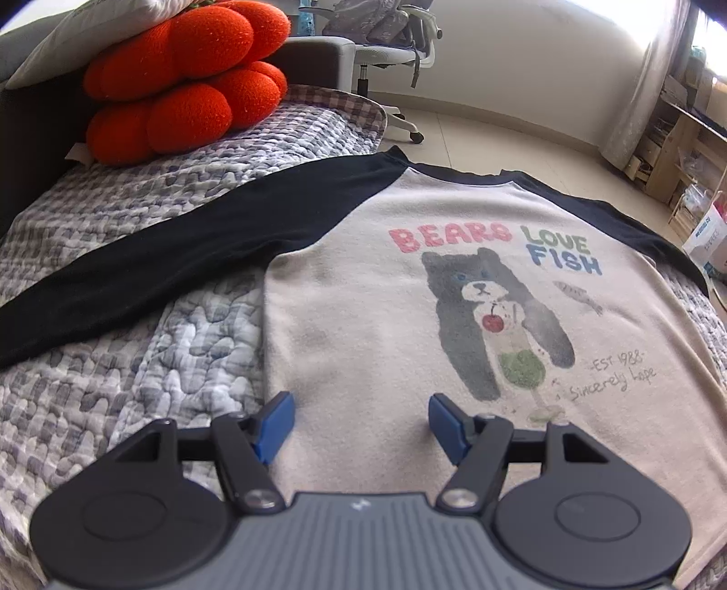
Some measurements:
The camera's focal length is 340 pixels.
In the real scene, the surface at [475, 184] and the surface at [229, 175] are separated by 0.272 m, point to point.
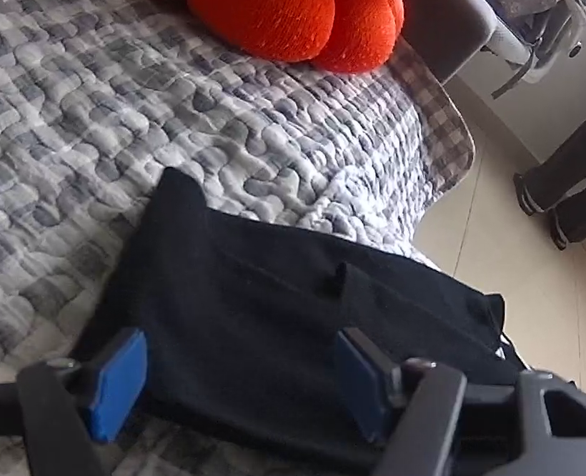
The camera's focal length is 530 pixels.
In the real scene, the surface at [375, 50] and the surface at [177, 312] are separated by 0.372 m, point to point.
